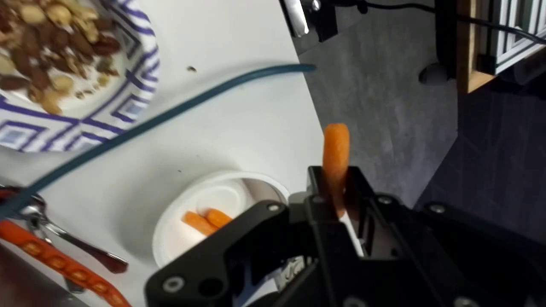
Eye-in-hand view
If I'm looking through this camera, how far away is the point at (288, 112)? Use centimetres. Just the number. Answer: 36.0
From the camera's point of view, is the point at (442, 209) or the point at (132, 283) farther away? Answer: point at (132, 283)
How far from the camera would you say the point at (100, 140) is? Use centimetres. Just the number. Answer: 27.4
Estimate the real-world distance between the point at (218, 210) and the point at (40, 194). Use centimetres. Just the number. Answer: 17.8
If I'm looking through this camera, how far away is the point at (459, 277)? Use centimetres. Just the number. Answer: 7.7
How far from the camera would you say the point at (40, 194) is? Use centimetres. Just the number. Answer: 29.9
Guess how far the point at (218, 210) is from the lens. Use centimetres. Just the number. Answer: 38.2
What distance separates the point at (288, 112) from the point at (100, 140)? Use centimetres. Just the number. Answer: 19.1
